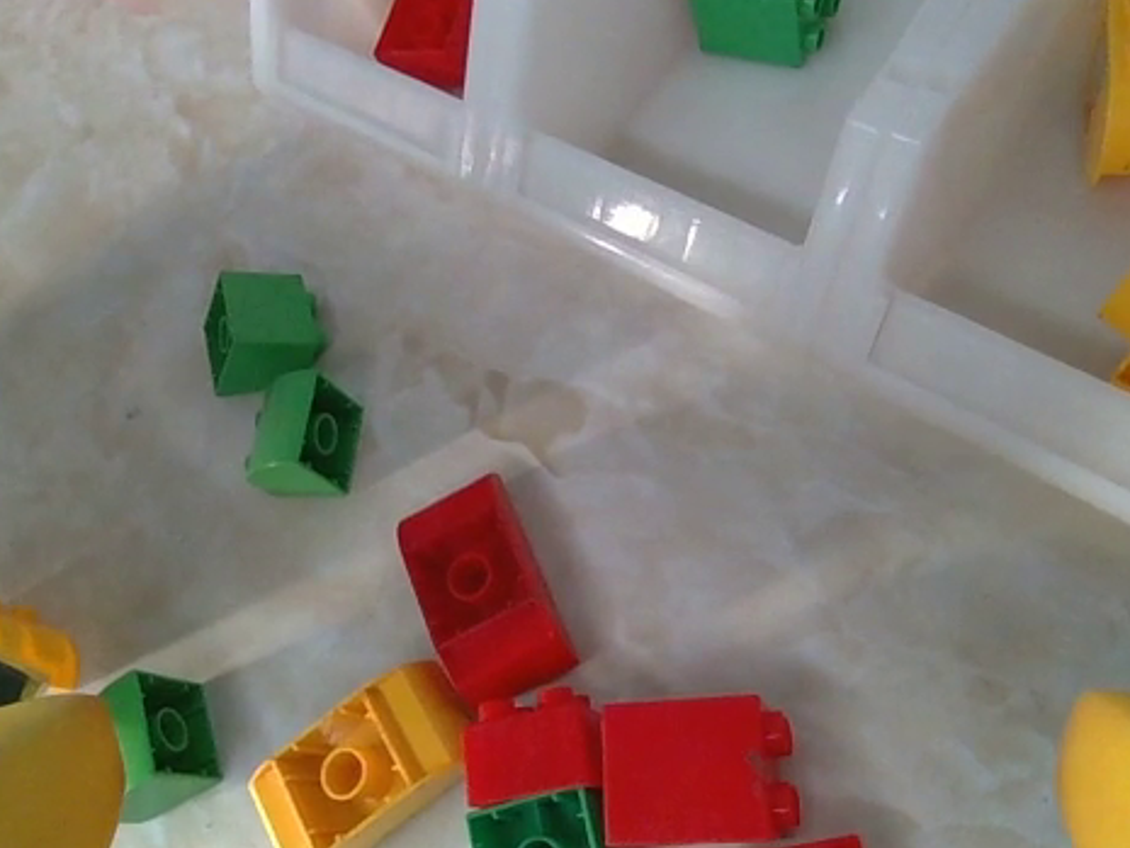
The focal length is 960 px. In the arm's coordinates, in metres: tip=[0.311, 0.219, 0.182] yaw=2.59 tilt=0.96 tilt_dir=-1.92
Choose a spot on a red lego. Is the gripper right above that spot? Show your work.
Red lego: at (686, 761)
Spot straight below the gripper: (762, 819)
Offset right in the image ≈ -0.017 m
Offset up in the image ≈ 0.012 m
Image right, in the arm's axes = (cos(yaw), sin(yaw)) = (cos(2.59), sin(2.59)) = (-0.852, 0.524)
Image up, in the arm's axes = (-sin(yaw), cos(yaw)) = (-0.524, -0.852)
Move = offset right · image right + offset up · image up = -0.017 · (-0.852, 0.524) + 0.012 · (-0.524, -0.852) = (0.008, -0.019) m
New position = tip + move = (0.311, 0.219) + (0.008, -0.019) = (0.319, 0.200) m
Distance to move = √(0.008² + (-0.019)²) = 0.021 m
Lined up (within 0.02 m)? 0.021 ≥ 0.02, so no
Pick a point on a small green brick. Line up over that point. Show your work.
Small green brick: at (166, 742)
Spot straight below the gripper: (762, 819)
Offset right in the image ≈ -0.168 m
Offset up in the image ≈ 0.022 m
Image right, in the arm's axes = (cos(yaw), sin(yaw)) = (cos(2.59), sin(2.59)) = (-0.852, 0.524)
Image up, in the arm's axes = (-sin(yaw), cos(yaw)) = (-0.524, -0.852)
Move = offset right · image right + offset up · image up = -0.168 · (-0.852, 0.524) + 0.022 · (-0.524, -0.852) = (0.132, -0.107) m
New position = tip + move = (0.311, 0.219) + (0.132, -0.107) = (0.443, 0.112) m
Distance to move = √(0.132² + (-0.107)²) = 0.170 m
Lined up before moving (within 0.02 m)? 0.170 ≥ 0.02, so no
